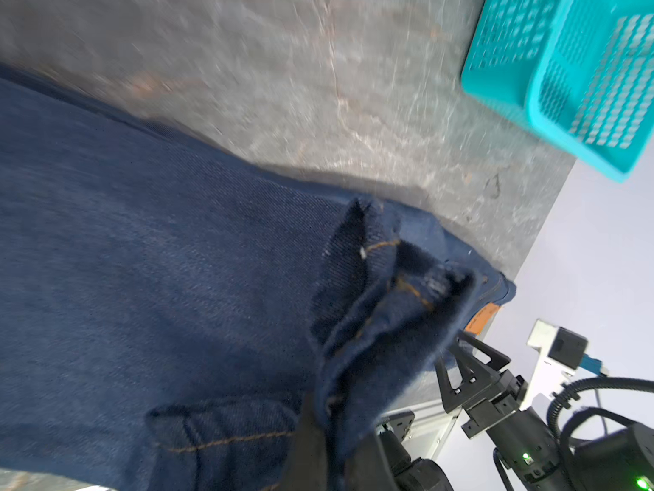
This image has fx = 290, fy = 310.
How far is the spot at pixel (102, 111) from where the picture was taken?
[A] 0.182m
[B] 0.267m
A
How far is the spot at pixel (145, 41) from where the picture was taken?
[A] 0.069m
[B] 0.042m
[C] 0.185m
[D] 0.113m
C
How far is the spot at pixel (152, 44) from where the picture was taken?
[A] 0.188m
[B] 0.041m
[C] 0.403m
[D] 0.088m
A
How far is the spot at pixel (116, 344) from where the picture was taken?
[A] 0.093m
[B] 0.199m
B
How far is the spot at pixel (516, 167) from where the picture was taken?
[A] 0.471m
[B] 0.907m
A
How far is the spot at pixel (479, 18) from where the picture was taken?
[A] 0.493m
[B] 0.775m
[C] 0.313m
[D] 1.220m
C
